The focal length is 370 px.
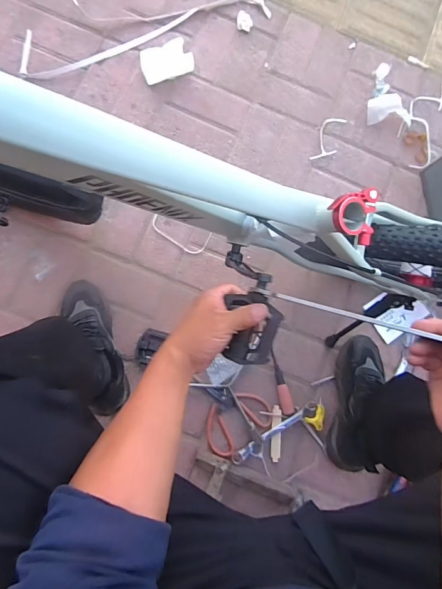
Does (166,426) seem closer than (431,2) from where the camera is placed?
Yes

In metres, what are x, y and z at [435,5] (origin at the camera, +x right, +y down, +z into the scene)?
(0.599, -0.810, 0.992)

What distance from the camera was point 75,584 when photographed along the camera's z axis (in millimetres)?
288

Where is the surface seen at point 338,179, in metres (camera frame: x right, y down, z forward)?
(0.289, -0.288, 0.900)

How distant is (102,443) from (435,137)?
105.6 cm

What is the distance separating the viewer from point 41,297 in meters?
0.795

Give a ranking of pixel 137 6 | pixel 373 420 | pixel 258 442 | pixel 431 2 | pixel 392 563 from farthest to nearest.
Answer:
pixel 431 2, pixel 137 6, pixel 258 442, pixel 373 420, pixel 392 563

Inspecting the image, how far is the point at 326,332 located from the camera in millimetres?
882

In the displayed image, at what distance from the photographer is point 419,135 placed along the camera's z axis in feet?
3.104

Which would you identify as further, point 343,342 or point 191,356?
point 343,342

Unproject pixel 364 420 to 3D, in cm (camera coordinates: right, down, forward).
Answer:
(27.6, 24.2, 73.0)

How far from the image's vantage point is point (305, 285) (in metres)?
0.880

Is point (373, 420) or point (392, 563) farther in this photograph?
point (373, 420)

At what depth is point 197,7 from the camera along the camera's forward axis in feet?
2.978

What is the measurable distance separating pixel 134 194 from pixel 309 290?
0.591 meters

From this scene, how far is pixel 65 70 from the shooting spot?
0.839m

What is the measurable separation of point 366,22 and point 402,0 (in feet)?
0.485

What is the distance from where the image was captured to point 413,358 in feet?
1.226

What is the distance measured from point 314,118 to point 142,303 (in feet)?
2.072

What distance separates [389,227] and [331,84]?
0.627 metres

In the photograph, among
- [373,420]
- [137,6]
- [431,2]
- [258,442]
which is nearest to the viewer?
[373,420]

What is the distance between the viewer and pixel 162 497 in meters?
0.374

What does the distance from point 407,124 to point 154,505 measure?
101.9 centimetres
